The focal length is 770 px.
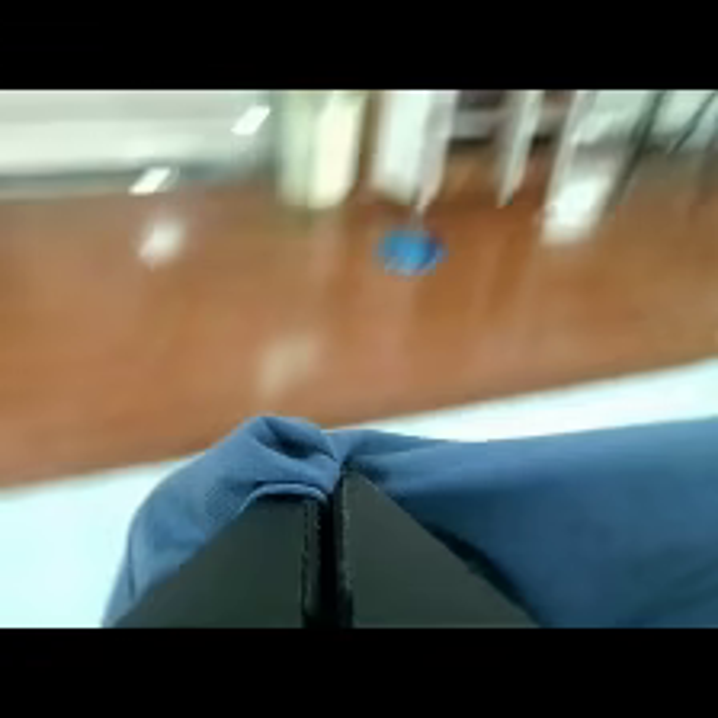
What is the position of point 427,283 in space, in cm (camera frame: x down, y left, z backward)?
(-24.2, -25.7, -212.1)

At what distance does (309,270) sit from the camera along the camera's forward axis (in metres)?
2.116

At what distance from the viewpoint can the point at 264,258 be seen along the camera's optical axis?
214.8 cm

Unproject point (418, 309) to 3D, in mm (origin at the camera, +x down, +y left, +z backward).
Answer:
(-163, -219, -2022)

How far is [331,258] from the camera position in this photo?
218.0cm

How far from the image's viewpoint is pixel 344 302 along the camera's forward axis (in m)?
2.015

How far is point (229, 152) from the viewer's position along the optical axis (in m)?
2.457

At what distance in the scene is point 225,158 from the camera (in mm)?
2465

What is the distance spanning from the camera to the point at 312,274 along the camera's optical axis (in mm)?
2107

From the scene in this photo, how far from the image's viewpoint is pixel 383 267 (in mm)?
2163

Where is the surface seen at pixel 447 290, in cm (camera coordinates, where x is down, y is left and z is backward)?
(-22.2, -30.7, -210.4)

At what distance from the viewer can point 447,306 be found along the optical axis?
6.708 ft
